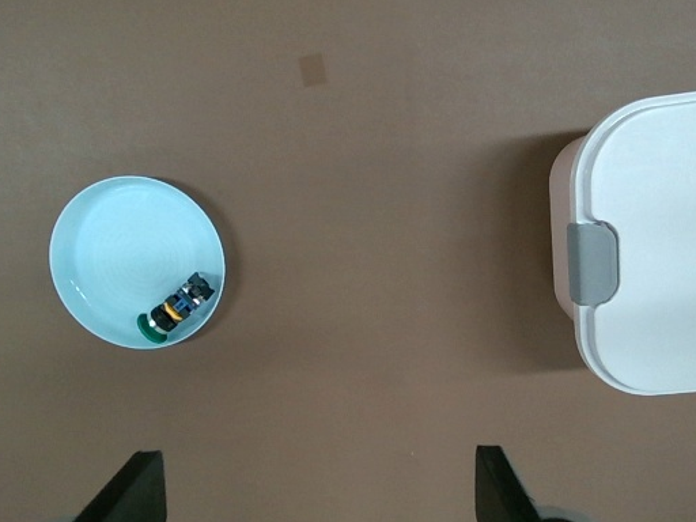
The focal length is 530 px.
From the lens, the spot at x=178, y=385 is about 60 cm away.
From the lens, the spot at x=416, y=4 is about 52 cm away.
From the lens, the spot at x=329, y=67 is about 53 cm away.
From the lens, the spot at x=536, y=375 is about 58 cm away.
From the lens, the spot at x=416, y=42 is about 52 cm away.
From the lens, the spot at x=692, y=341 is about 42 cm away.
